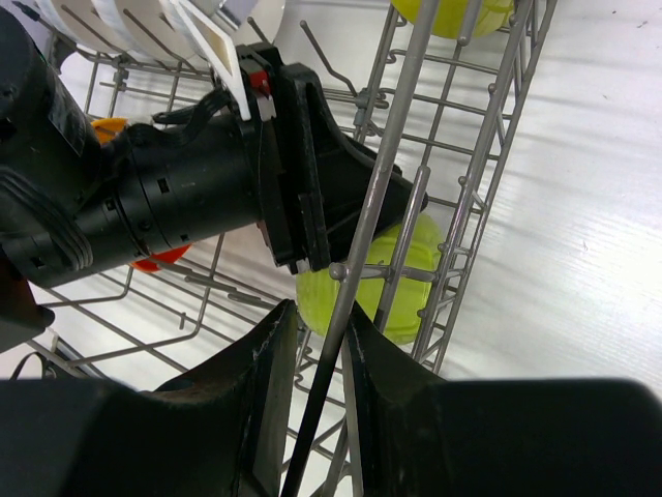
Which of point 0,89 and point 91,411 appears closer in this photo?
point 91,411

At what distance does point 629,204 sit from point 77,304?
1.737 ft

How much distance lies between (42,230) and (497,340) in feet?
0.963

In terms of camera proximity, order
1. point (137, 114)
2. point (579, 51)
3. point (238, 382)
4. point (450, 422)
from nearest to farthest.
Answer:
point (450, 422) < point (238, 382) < point (579, 51) < point (137, 114)

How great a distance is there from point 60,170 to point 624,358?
0.339 meters

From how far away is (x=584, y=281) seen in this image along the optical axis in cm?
28.7

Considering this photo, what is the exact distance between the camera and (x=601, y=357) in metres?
0.282

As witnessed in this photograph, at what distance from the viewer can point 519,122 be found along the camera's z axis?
12.07 inches

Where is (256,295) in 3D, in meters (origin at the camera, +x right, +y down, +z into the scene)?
(-0.076, 0.044, 0.406)

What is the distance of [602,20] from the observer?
0.928ft

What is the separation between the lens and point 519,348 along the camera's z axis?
1.000 feet

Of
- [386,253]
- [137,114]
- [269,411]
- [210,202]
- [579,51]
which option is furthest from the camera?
[137,114]

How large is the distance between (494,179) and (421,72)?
0.111 m

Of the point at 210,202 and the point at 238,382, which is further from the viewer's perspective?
the point at 210,202

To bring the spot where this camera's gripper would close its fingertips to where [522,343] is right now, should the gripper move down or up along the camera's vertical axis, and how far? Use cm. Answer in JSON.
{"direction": "down", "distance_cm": 5.0}

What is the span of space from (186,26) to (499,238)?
256 millimetres

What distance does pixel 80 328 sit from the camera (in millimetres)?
531

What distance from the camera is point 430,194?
0.333m

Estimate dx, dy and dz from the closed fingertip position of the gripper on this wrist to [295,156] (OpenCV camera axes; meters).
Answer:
(-0.011, -0.061, 0.031)

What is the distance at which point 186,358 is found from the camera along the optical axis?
446 millimetres

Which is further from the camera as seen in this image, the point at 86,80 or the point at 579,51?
the point at 86,80

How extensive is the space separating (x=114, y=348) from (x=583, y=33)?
0.569 m

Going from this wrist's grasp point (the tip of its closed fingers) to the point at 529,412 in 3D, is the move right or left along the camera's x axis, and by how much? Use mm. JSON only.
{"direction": "right", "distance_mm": 21}

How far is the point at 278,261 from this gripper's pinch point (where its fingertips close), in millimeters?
58

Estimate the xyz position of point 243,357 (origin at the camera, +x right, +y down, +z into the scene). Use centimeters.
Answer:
(-2.0, 2.3, 8.9)

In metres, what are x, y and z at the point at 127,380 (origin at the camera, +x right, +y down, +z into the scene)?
(-0.246, 0.155, 0.486)

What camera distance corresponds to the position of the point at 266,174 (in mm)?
175
